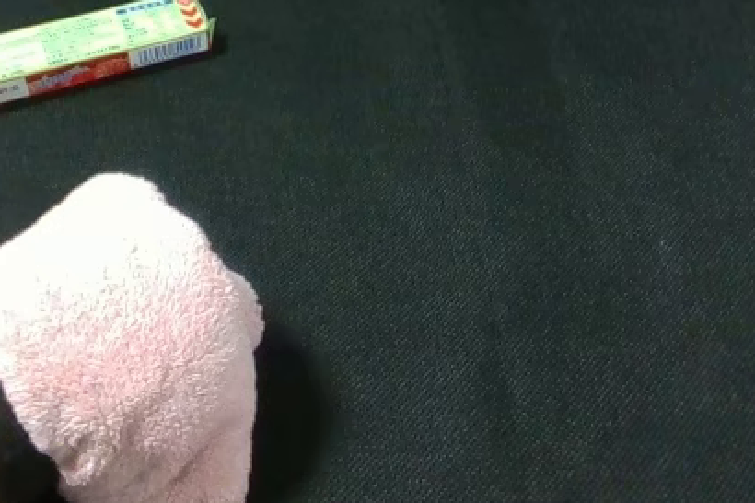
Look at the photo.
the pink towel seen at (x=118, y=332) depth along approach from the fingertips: 0.196 meters
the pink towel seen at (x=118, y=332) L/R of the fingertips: left
